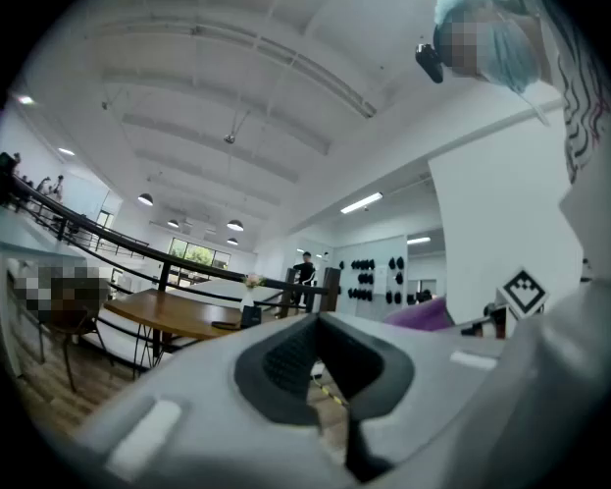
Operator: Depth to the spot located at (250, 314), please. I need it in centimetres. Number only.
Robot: 99
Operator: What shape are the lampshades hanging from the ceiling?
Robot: They are dome-shaped.
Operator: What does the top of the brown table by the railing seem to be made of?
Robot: Wood
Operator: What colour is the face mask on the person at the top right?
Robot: The face mask is light blue.
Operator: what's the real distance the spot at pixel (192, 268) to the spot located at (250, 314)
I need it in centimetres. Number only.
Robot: 67
